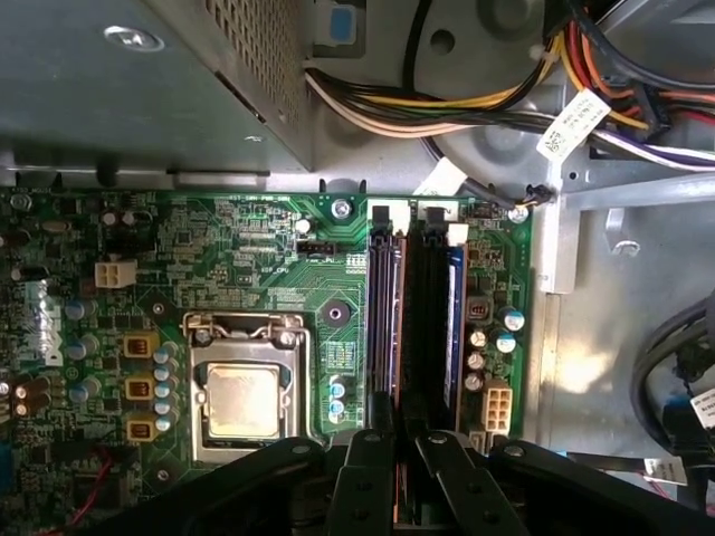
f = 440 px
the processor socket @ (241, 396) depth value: 185 mm
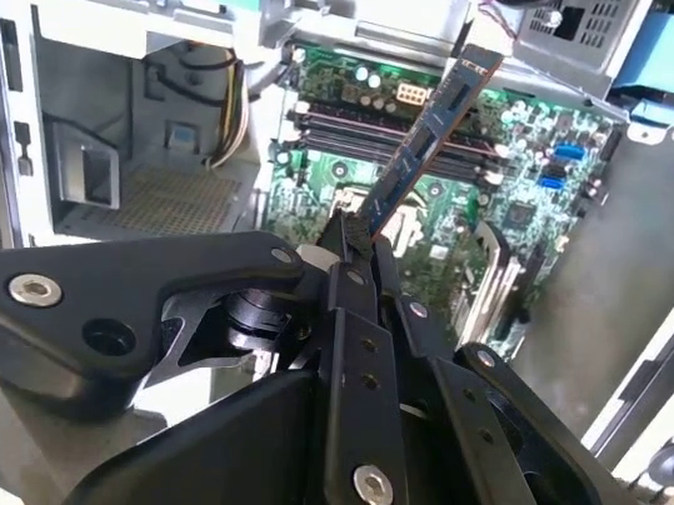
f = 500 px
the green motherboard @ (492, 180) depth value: 358 mm
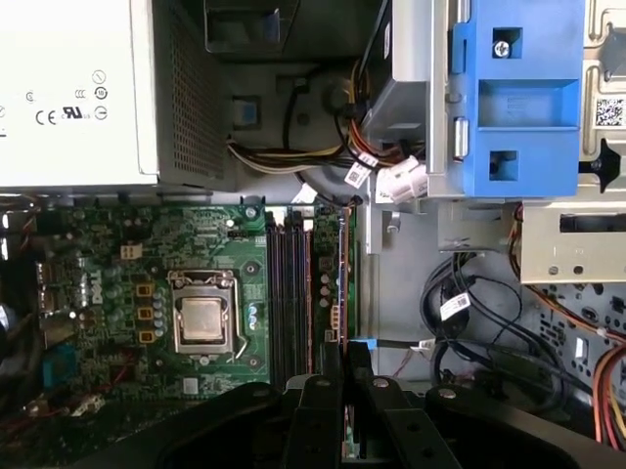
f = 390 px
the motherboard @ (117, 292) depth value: 301 mm
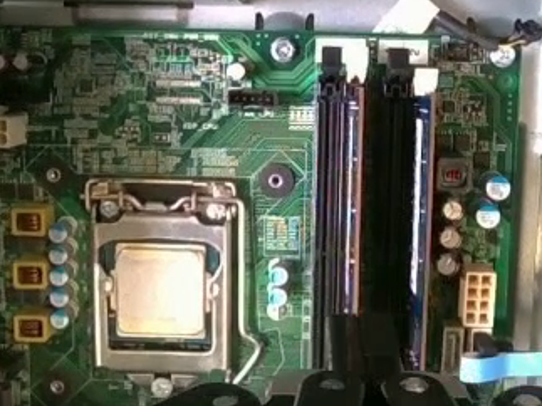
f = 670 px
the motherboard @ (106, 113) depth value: 223 mm
